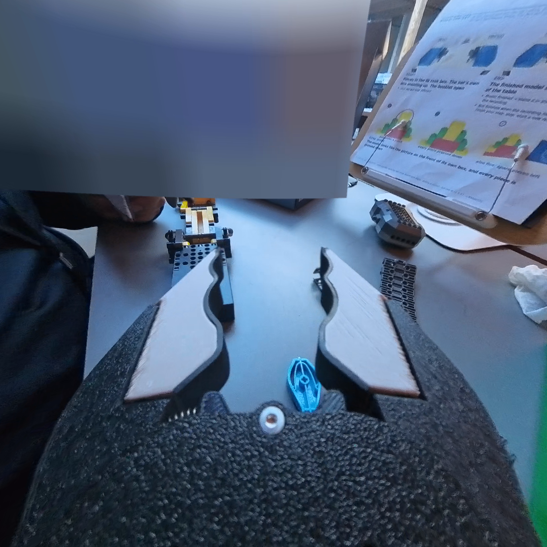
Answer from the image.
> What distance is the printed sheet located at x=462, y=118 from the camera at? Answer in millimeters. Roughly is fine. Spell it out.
Three hundred twenty-four millimetres
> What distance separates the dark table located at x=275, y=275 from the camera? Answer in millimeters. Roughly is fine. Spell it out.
Two hundred eighty-five millimetres
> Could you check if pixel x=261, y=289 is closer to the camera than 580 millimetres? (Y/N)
Y
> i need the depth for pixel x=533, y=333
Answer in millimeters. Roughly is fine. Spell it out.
Two hundred forty-one millimetres
